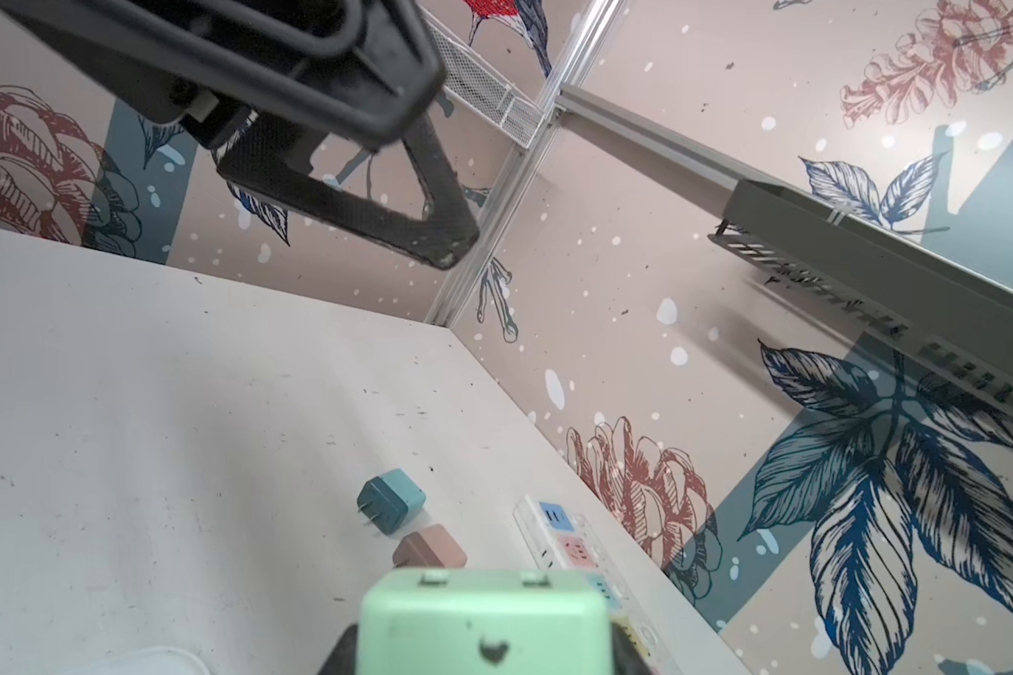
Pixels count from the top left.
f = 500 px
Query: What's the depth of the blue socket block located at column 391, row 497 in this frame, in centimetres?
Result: About 41.5 centimetres from the camera.
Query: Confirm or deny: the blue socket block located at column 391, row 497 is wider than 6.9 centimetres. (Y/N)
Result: N
